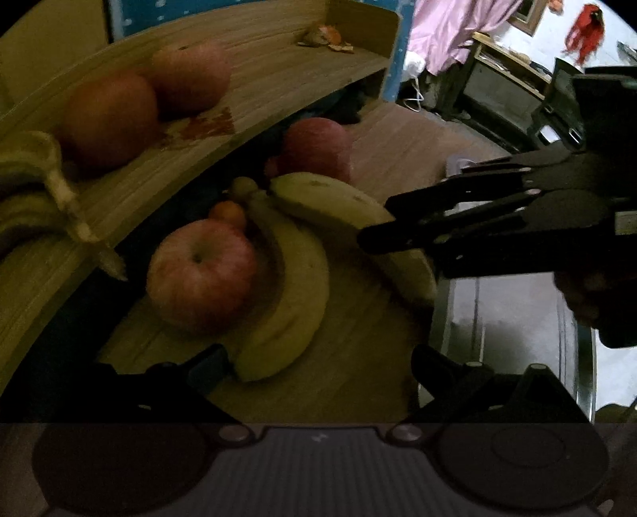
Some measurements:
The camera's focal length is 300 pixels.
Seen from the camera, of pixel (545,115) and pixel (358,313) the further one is pixel (545,115).
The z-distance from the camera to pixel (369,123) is 12.8 inches.
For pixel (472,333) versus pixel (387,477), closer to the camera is pixel (387,477).
